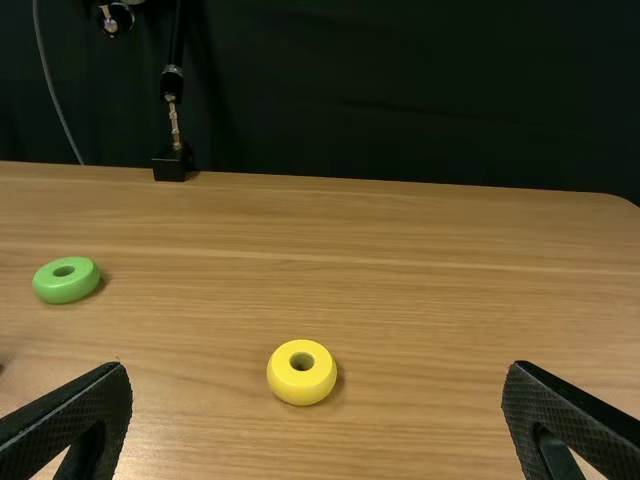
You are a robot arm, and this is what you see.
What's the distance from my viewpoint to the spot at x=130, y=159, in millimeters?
714 mm

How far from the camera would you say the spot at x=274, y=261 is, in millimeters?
413 mm

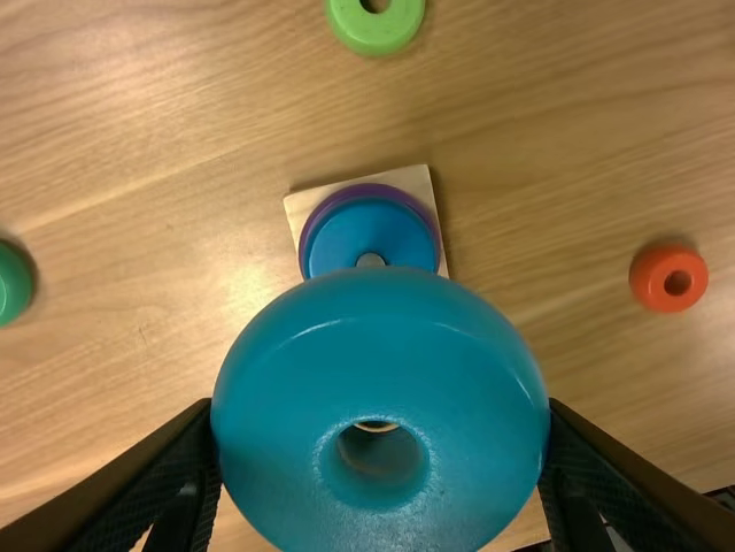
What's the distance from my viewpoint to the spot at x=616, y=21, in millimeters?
251 mm

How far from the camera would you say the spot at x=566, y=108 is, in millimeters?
263 mm

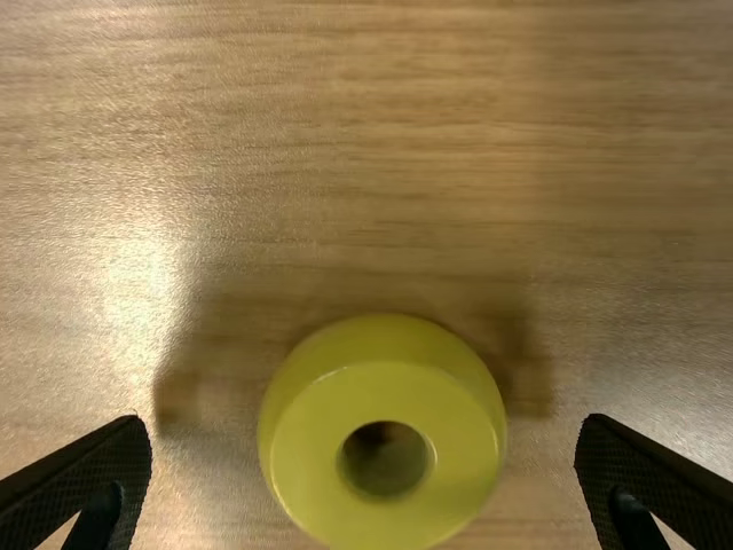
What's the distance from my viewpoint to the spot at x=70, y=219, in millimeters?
89 mm

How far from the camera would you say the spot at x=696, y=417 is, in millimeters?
103 mm

